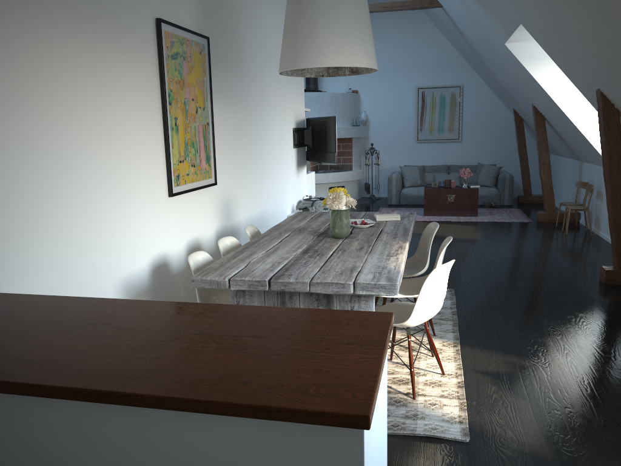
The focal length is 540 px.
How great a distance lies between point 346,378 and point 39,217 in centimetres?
183

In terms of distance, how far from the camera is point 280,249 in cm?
358

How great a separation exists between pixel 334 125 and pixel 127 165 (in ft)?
13.4

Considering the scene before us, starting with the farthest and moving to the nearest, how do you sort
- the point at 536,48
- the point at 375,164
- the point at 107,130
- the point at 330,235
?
the point at 375,164, the point at 536,48, the point at 330,235, the point at 107,130

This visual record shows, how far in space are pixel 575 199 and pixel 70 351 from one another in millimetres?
8071

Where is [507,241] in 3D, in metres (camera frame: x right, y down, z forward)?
(2.69, 0.11, 7.32)

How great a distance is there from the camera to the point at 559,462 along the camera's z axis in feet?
8.28

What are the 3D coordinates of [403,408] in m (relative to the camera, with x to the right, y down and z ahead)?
(0.52, 0.99, 3.03)

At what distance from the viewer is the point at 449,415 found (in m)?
2.94

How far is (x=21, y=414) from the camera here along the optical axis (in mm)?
1525

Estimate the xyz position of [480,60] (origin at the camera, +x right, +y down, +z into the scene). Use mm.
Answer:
(3048, -3092, 9637)

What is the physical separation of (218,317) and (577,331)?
3244 mm

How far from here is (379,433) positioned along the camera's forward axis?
1661mm

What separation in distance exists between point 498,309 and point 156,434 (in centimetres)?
378

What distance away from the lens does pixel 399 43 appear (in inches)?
456

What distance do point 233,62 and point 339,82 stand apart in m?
7.47

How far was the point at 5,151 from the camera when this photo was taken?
7.63 feet

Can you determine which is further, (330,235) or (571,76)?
(571,76)

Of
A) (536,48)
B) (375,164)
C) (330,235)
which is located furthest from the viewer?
(375,164)

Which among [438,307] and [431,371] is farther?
[431,371]

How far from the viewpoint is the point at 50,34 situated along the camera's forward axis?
2.59m

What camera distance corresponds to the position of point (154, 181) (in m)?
3.57

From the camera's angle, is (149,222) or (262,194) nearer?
(149,222)
